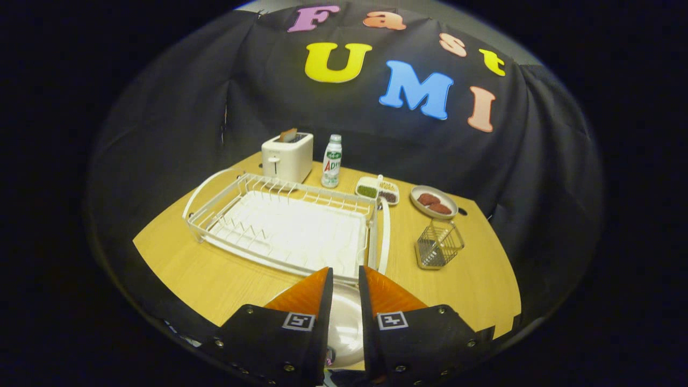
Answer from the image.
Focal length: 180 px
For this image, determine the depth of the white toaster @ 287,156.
47.2cm
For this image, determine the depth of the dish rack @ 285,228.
41.1cm
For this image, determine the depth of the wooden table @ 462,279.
32.4cm
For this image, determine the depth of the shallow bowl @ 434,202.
60.5cm
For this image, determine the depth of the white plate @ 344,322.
21.7cm
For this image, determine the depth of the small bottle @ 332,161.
54.8cm
